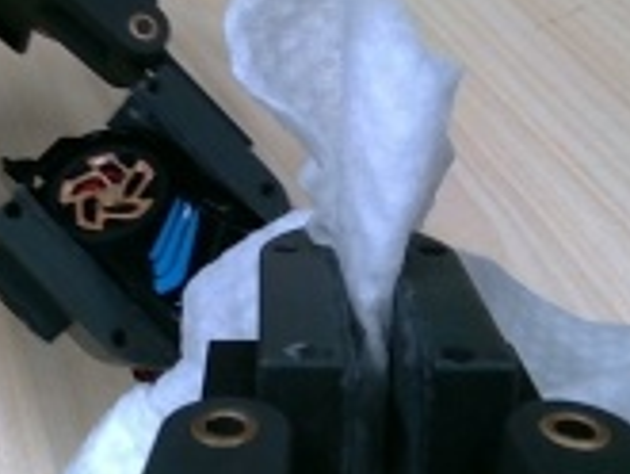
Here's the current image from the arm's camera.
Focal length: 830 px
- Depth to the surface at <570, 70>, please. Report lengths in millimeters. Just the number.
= 245
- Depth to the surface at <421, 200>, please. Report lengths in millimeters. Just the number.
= 98
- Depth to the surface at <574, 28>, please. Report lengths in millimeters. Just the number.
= 257
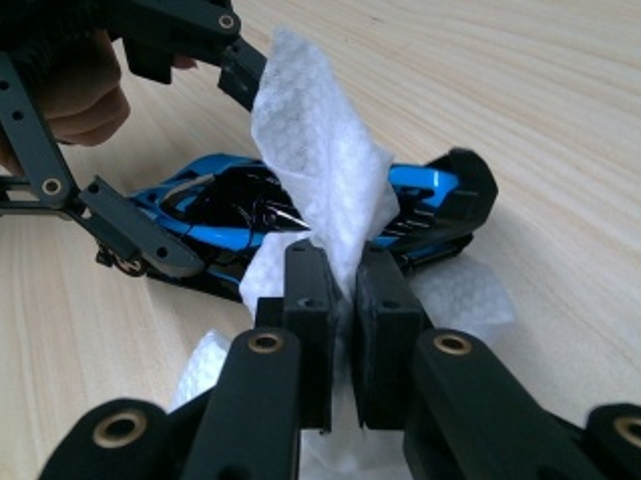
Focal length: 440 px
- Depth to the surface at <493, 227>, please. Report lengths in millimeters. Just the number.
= 163
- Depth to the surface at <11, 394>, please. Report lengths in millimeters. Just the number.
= 172
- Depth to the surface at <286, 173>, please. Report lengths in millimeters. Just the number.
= 115
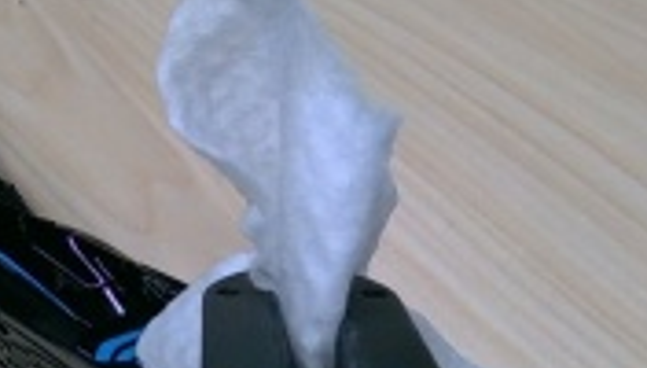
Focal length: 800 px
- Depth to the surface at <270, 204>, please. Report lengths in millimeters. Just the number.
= 105
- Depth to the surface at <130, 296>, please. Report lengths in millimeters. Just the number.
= 146
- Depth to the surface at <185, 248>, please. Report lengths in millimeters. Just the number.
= 226
